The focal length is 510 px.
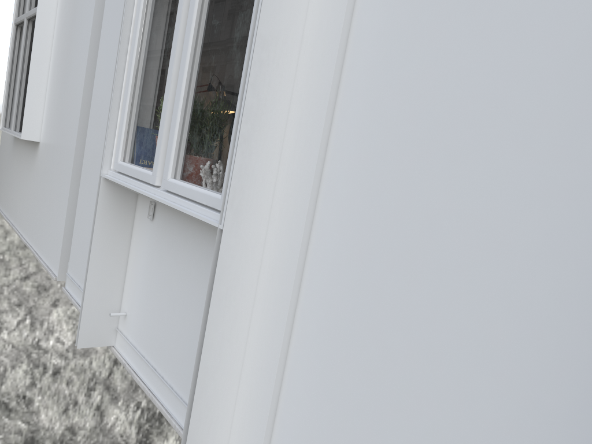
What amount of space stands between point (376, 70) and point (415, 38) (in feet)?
0.40

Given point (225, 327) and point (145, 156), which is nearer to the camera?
point (225, 327)

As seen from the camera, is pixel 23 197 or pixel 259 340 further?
pixel 23 197

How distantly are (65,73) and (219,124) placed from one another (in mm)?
2473

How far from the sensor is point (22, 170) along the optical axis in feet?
14.4

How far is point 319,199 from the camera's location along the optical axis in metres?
1.36

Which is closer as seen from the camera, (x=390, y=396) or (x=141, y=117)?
(x=390, y=396)

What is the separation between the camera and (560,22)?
897 mm

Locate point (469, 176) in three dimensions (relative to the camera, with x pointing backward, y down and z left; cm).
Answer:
(-102, -9, -34)

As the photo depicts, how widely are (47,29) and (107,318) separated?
8.50 ft

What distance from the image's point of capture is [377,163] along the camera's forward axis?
1.21m

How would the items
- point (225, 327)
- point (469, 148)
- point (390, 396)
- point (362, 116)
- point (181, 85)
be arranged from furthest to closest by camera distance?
point (181, 85)
point (225, 327)
point (362, 116)
point (390, 396)
point (469, 148)

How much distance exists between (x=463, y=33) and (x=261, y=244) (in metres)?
0.77

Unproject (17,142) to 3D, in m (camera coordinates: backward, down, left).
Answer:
(-4.69, -0.71, 2.55)

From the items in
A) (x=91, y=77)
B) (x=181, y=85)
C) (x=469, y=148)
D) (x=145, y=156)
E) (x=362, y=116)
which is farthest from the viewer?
(x=91, y=77)

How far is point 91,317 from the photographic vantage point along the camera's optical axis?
233 cm

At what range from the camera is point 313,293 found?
135 centimetres

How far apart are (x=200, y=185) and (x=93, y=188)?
1.46m

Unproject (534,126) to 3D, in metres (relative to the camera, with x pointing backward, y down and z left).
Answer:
(-0.92, -0.17, -0.43)

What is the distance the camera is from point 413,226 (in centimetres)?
111

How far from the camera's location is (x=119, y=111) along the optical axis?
7.28ft

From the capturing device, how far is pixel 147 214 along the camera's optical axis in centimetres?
224

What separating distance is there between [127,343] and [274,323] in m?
1.15
